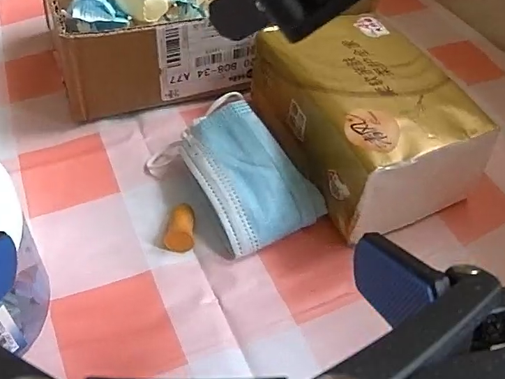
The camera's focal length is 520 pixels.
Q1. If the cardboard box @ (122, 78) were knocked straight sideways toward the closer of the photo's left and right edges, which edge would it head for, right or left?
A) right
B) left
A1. B)

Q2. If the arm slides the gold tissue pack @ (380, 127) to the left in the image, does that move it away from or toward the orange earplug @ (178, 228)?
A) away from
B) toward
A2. B)

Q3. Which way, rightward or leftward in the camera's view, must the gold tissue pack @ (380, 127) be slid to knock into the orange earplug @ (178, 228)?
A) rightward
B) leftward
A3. B)

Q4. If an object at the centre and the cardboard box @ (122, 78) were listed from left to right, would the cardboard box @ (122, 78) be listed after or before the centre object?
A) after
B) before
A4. B)

